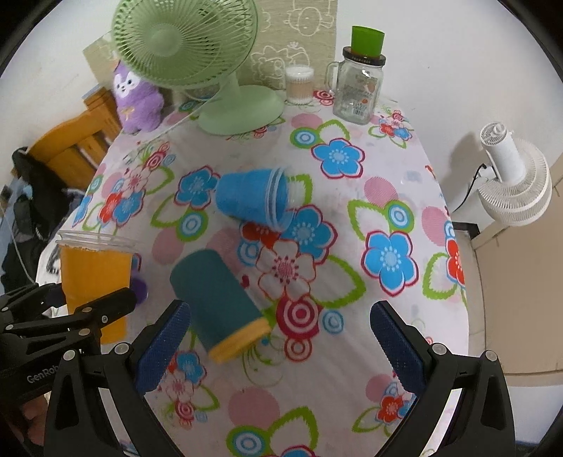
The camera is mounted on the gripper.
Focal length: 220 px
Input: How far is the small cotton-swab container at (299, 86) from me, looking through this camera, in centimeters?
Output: 34.1 centimeters.
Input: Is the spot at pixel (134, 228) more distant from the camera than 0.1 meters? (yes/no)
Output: Yes.
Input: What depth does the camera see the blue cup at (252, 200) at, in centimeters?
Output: 22.3 centimeters.
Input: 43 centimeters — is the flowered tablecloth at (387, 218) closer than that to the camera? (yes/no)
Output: Yes.
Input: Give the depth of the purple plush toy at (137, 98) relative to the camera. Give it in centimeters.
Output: 31.5 centimeters.
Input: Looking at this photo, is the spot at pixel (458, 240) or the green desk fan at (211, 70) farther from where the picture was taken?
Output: The spot at pixel (458, 240).
